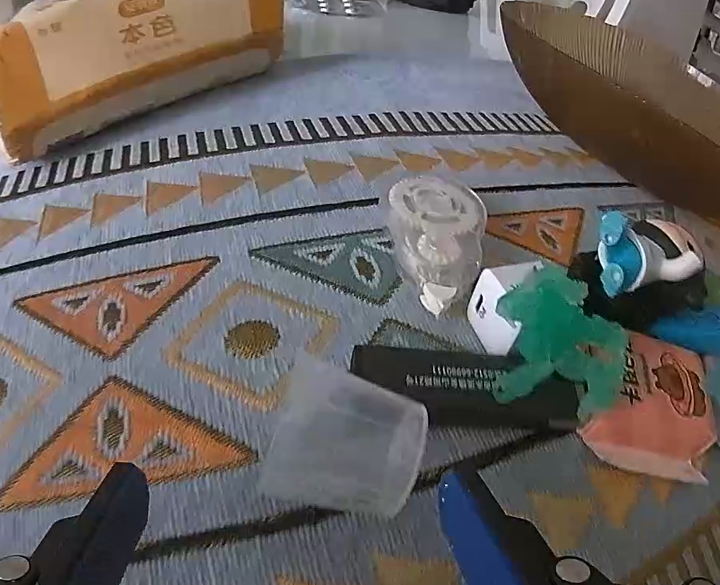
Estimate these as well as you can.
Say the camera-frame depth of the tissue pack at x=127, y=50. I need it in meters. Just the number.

0.225

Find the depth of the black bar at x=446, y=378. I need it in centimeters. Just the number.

14.7

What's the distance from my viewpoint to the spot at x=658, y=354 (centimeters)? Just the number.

15.9

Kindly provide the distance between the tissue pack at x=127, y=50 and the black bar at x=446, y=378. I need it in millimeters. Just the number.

232

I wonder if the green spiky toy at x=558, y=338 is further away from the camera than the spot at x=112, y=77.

nope

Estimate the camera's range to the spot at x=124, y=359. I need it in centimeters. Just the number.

14.9

